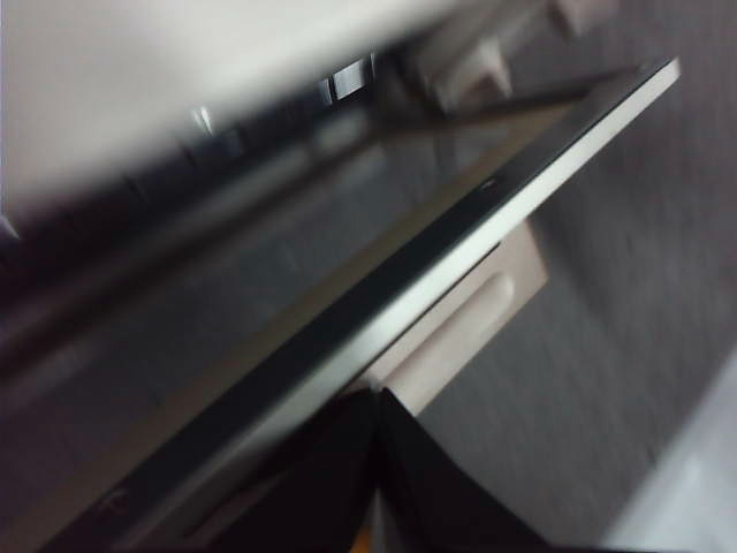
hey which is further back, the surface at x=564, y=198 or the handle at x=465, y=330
The surface at x=564, y=198 is farther.
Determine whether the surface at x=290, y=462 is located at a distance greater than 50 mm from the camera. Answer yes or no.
yes
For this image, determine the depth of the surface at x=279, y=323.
I'd say 12.1 cm.
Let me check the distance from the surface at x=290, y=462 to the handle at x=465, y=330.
I'd say 6.9 cm.
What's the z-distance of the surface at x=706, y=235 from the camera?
About 45.8 cm from the camera.
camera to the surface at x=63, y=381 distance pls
25.9 cm from the camera.
